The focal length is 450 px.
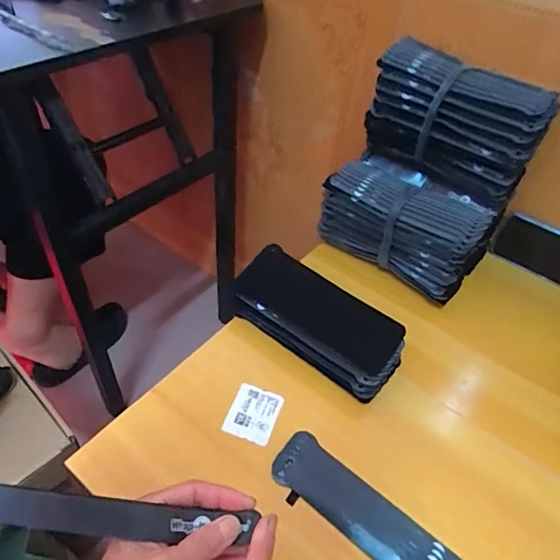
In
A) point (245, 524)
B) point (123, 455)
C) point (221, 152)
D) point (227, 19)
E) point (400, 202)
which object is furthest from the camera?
point (221, 152)

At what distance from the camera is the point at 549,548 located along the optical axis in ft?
1.299

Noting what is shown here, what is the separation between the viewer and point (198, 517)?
30.0 cm

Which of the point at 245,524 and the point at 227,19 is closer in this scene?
the point at 245,524

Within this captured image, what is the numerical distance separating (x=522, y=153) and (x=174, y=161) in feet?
1.827

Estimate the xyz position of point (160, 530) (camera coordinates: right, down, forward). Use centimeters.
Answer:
(-7.6, 15.9, 28.4)

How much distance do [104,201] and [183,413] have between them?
0.369 m

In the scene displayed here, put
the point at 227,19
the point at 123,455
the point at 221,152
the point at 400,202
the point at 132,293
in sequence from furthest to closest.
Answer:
the point at 132,293, the point at 221,152, the point at 227,19, the point at 400,202, the point at 123,455

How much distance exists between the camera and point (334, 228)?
64.5 centimetres

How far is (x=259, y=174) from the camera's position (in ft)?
3.308

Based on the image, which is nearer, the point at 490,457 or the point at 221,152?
the point at 490,457

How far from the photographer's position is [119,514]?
282 millimetres

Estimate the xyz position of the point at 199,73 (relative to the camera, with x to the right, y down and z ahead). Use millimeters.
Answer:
(-165, -422, 913)

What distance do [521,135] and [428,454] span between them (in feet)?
1.211

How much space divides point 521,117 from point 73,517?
1.854ft

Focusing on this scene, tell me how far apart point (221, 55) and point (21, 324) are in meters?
0.668

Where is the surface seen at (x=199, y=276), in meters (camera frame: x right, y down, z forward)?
(-0.228, -0.010, 1.265)

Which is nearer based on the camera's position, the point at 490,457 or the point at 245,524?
the point at 245,524

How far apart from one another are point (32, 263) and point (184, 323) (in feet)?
1.534

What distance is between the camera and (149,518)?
0.934ft

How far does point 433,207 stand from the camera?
1.836 feet

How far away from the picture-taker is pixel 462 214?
53.8 cm

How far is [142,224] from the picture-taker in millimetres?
1361
